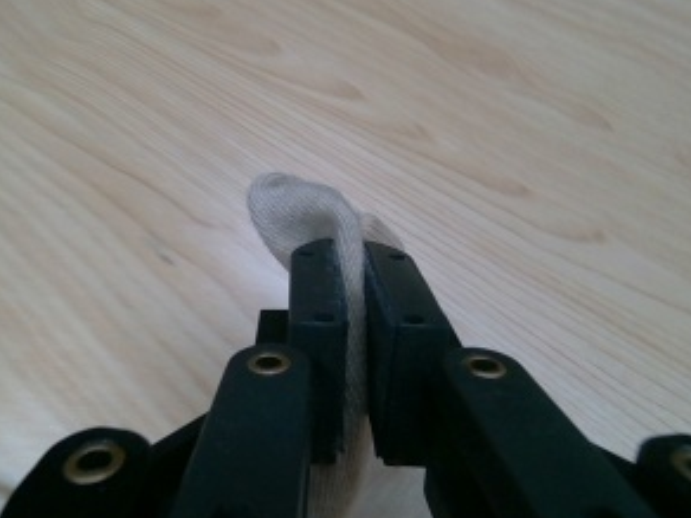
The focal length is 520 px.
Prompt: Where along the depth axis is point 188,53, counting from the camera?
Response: 239 millimetres

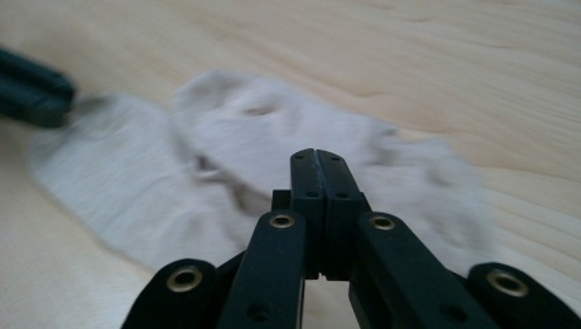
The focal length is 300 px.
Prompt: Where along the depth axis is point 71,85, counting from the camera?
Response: 178 millimetres

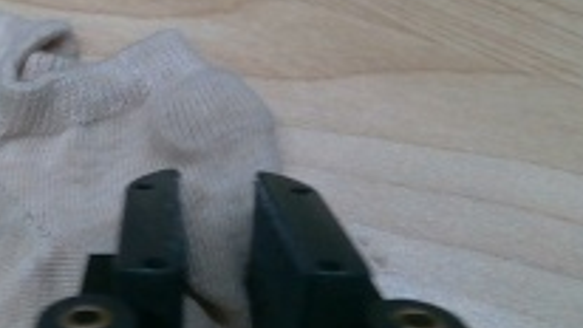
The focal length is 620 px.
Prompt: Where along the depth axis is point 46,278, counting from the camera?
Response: 88 millimetres

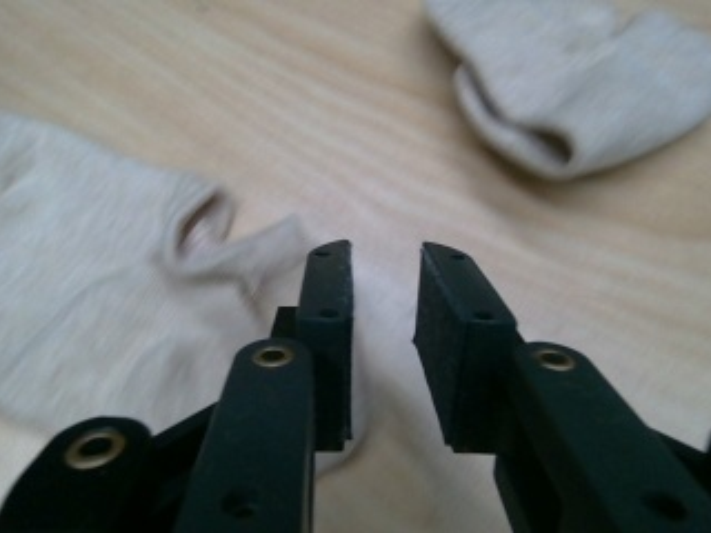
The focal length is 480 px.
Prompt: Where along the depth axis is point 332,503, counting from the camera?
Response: 112 millimetres

